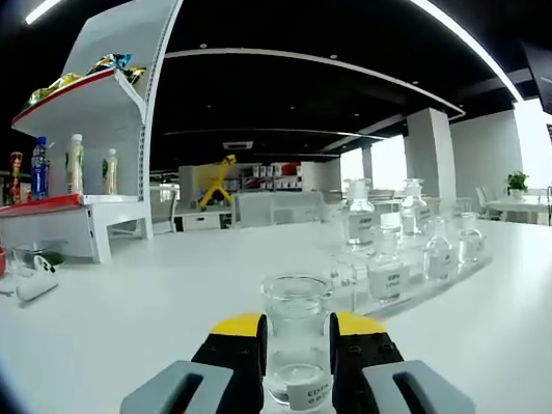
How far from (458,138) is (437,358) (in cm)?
586.3

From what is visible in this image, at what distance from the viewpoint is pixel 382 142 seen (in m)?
5.130

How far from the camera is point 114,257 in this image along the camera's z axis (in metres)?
0.470

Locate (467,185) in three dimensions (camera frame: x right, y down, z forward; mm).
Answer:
(4405, -514, 3629)

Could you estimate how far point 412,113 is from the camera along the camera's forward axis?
377.2cm

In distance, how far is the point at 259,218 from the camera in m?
1.042

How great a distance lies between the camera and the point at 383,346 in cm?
6.4

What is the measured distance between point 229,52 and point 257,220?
2382 millimetres

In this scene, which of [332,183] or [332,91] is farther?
[332,183]

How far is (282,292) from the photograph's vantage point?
10.3 cm

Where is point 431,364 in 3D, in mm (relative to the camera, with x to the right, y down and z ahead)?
(119, 128, 107)

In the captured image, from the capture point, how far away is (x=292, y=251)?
20.96 inches

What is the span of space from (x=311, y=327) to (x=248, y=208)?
953 mm

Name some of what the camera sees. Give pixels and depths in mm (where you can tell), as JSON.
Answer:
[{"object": "white display shelf", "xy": [103, 131]}, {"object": "reagent rack", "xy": [415, 267], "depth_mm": 232}, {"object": "chemical reagent bottle", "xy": [297, 339], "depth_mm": 94}, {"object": "white counter", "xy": [145, 307], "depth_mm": 240}]

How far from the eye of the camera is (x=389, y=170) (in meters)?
4.991

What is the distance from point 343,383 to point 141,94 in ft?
3.288

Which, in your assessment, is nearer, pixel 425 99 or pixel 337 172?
pixel 425 99
